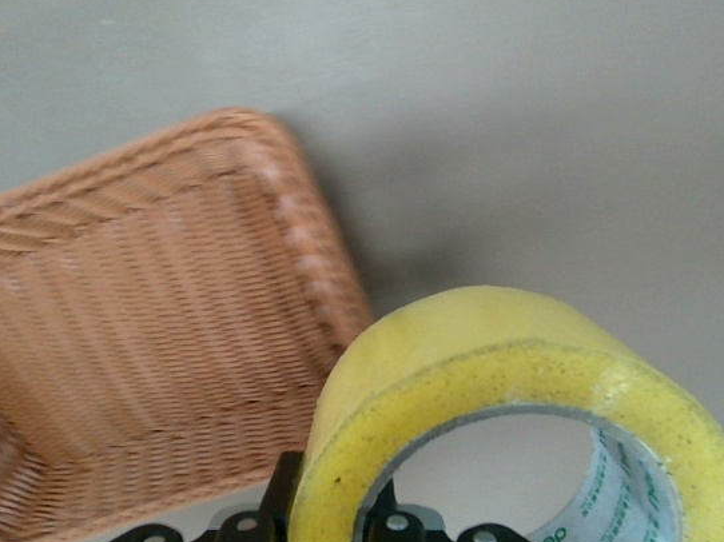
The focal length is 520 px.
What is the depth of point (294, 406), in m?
0.404
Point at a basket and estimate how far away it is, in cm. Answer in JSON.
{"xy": [150, 309], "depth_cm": 38.5}
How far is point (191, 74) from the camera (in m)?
0.331
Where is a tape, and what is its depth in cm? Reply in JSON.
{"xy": [653, 527], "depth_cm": 14.1}
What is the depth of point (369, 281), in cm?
38.8
